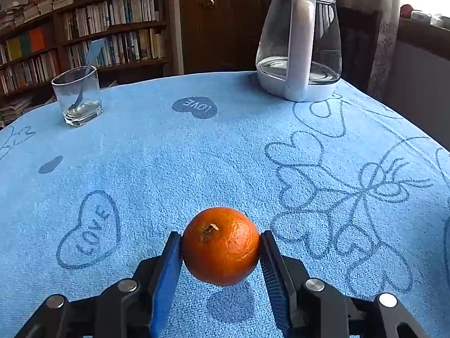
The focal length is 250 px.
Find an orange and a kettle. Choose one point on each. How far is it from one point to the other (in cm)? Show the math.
Orange: pixel (219, 243), depth ≈ 10.6 cm
Kettle: pixel (298, 51), depth ≈ 28.4 cm
Offset across the image ≈ 21.4 cm
Depth offset = 28.4 - 10.6 = 17.8 cm
Straight-line distance = √(offset across the image² + depth offset²) = √(21.4² + 17.8²) = 27.8 cm
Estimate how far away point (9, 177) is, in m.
0.23
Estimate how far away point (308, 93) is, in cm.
36.6
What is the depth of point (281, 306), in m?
0.07
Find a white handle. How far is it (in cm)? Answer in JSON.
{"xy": [303, 3], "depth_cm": 26.0}
